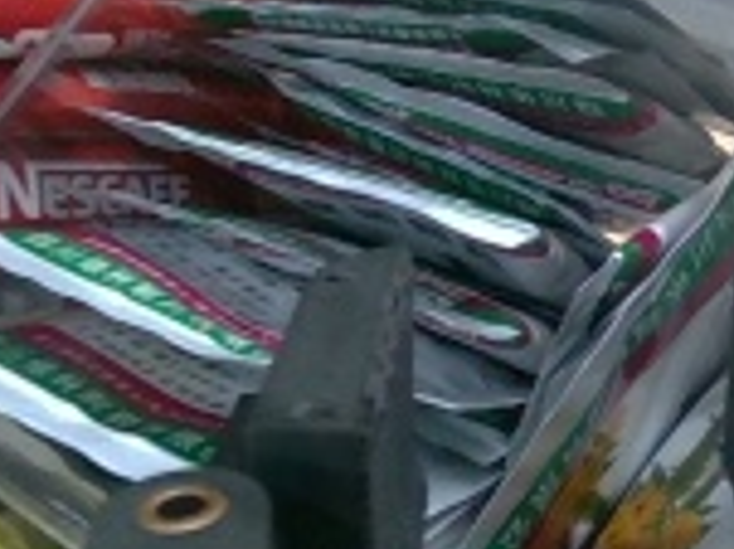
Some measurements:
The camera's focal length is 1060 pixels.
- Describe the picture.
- A blurry close-up shows many shiny packets with green and white edges packed together beside red packaging, with dark gripper parts in front.
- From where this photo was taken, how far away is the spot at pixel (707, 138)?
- 139 mm
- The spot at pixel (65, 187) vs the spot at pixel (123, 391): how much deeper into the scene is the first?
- 23 mm
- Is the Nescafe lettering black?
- No, the Nescafe lettering is whitish.
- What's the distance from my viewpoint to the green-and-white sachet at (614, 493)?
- 118 mm
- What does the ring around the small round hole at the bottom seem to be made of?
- Brass-coloured metal
